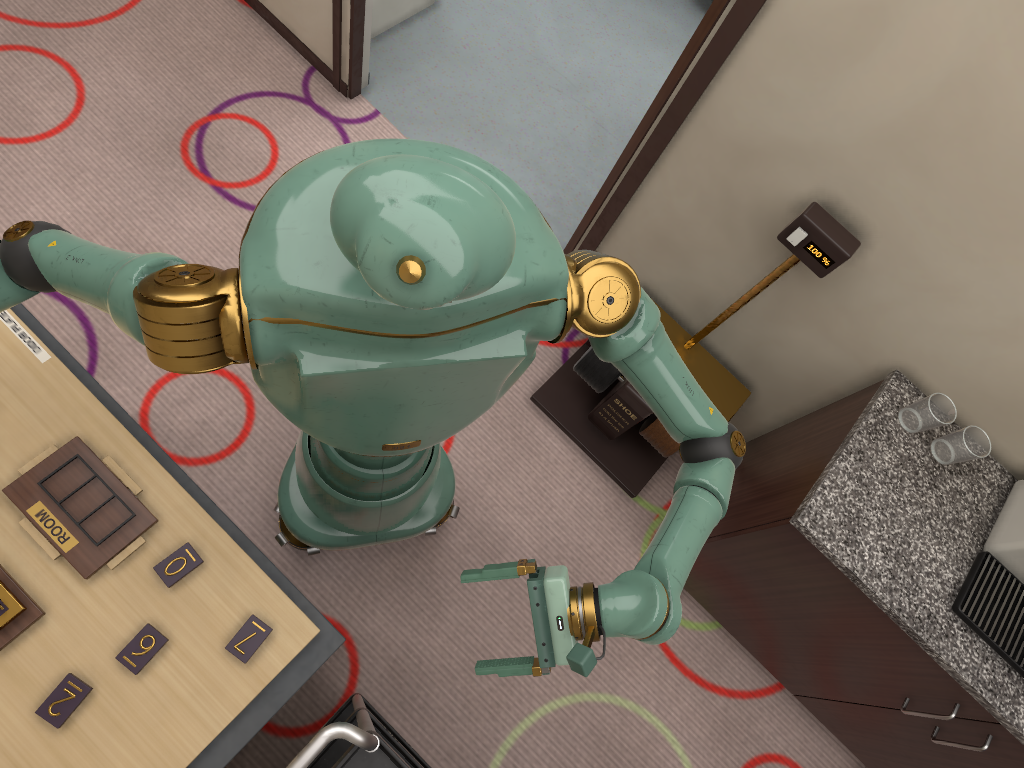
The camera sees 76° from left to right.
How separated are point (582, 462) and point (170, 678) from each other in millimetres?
1441

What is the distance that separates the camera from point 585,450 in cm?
219.9

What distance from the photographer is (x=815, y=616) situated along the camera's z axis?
5.337ft

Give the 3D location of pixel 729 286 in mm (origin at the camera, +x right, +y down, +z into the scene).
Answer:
(593, -266, 1800)

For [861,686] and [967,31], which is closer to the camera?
[967,31]

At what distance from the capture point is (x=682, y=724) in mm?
1994

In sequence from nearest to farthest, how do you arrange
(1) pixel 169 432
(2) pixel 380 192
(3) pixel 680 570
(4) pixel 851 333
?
1. (2) pixel 380 192
2. (3) pixel 680 570
3. (4) pixel 851 333
4. (1) pixel 169 432

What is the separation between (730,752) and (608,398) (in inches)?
44.55

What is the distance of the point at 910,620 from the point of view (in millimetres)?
1376

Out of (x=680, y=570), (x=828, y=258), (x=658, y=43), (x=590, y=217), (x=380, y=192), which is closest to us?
(x=380, y=192)

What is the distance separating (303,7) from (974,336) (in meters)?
2.27

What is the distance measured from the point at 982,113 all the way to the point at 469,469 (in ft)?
5.05

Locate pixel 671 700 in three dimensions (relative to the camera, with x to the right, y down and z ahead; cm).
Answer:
(48.5, 96.3, 201.1)

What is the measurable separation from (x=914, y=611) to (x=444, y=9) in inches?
106.03

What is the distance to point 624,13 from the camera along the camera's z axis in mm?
3007

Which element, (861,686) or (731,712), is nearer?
(861,686)

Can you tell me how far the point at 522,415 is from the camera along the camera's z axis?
7.252 ft

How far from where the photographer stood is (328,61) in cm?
240.8

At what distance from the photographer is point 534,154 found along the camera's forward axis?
8.535 ft

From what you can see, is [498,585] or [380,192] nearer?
[380,192]

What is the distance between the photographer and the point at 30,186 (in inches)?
81.39

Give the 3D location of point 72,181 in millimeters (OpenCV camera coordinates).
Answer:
(-1401, -645, 2106)

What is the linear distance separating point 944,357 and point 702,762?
1.34m
